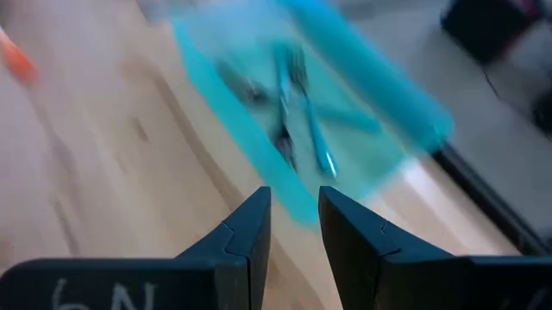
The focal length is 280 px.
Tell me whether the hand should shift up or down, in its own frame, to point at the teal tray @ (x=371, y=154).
Down
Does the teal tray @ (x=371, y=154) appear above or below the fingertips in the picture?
Above
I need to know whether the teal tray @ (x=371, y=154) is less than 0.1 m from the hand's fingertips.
No
